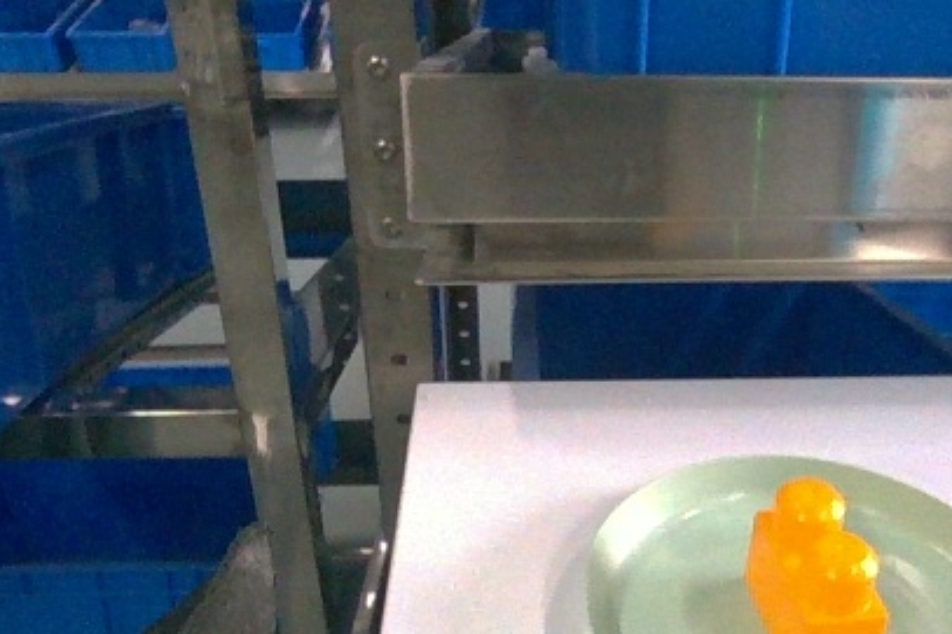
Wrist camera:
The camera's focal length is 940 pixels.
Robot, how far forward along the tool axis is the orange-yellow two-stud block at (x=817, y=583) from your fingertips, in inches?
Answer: 6.7 inches
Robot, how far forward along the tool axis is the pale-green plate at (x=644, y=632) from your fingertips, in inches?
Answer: 7.2 inches
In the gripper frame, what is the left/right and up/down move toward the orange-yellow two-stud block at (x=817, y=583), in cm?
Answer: Right: 8.1 centimeters, then down: 15.6 centimeters
